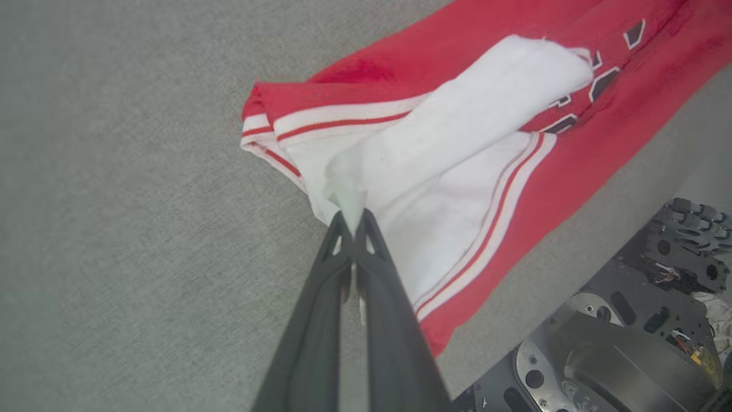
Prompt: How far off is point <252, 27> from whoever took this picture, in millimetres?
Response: 194 millimetres

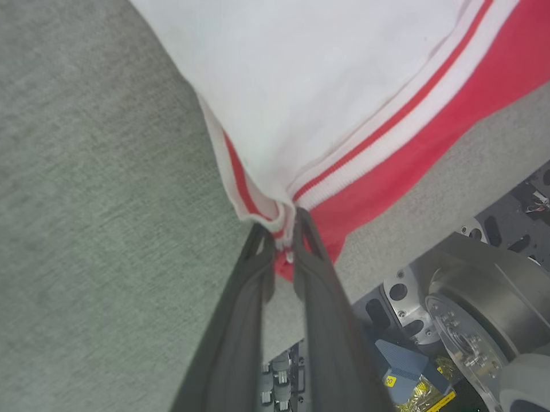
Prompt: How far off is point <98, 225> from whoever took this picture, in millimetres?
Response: 95 millimetres

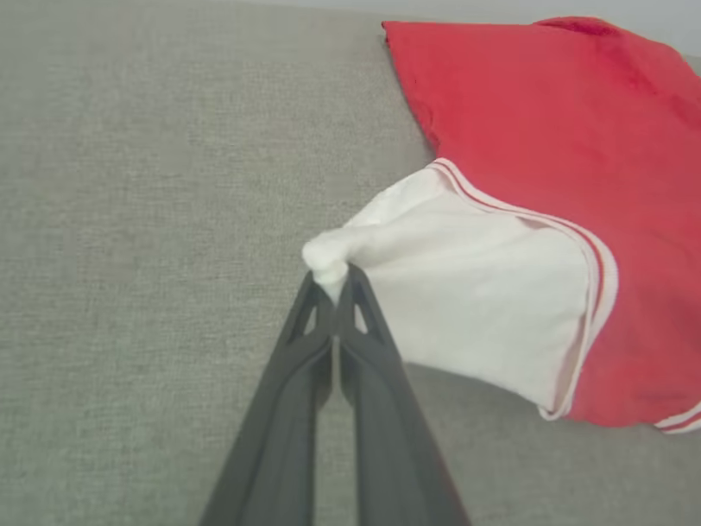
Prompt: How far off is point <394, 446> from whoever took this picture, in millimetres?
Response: 64 millimetres

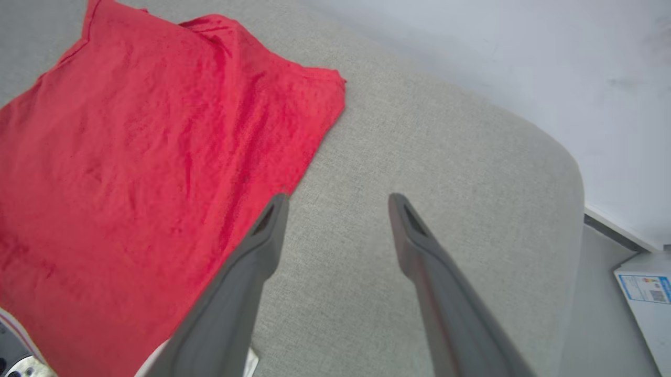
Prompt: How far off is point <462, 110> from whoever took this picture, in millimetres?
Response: 352 millimetres

